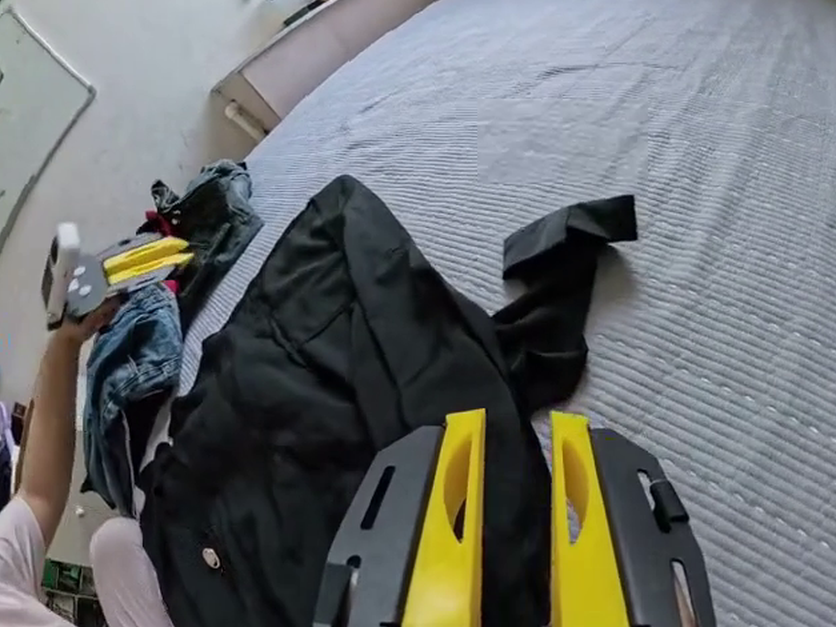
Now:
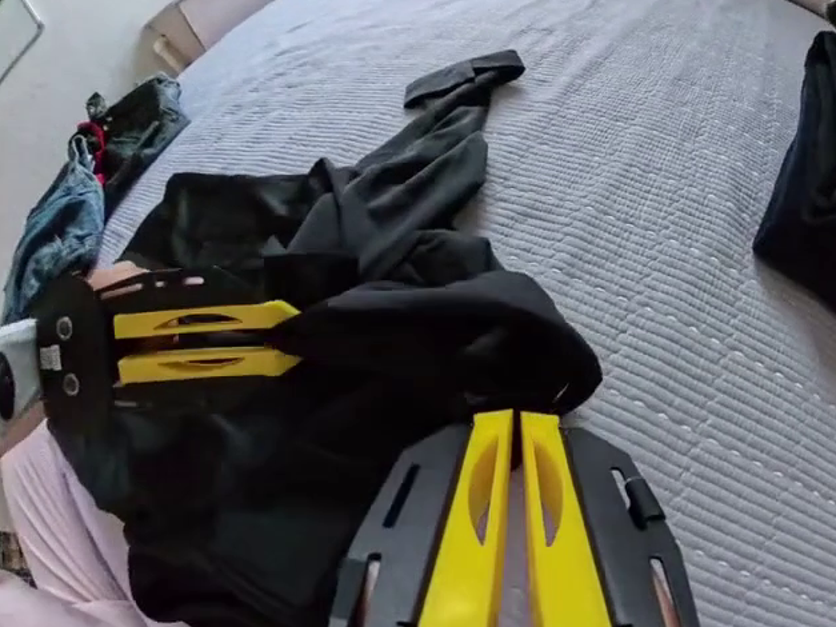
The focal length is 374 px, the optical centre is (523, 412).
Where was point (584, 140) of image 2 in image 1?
[821, 356]
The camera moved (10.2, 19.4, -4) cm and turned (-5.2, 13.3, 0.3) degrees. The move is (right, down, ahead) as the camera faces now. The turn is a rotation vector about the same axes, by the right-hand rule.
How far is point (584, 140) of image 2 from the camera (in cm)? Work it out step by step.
In image 1: (821, 356)
Lens distortion: too large to triangulate
Depth by eye ~ 29.9 cm
